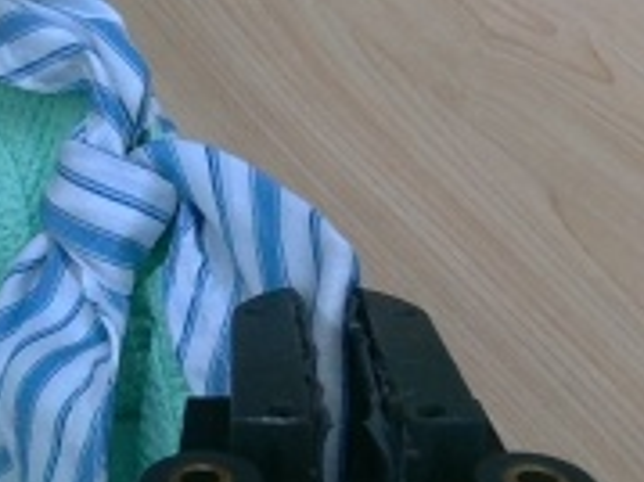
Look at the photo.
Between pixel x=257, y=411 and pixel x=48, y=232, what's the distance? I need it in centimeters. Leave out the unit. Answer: 5
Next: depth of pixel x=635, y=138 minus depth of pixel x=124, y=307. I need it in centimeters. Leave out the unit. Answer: 15
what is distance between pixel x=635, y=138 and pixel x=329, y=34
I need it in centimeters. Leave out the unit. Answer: 10
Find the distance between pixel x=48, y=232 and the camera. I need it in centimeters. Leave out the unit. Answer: 11
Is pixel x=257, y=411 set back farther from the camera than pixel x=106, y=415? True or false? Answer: False.
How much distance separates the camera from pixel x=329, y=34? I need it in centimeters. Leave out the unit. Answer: 26
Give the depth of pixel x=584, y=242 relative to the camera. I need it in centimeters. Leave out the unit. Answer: 23
